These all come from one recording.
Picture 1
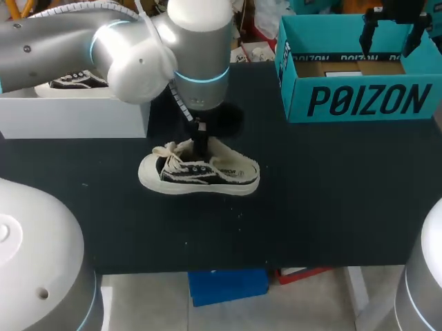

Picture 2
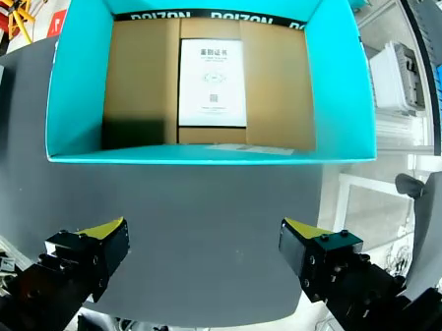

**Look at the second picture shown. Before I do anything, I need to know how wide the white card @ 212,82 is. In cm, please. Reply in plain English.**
The span of the white card @ 212,82 from edge to edge is 11.3 cm.

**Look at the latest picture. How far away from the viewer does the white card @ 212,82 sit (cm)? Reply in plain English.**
Measured from the camera, the white card @ 212,82 is 34.8 cm away.

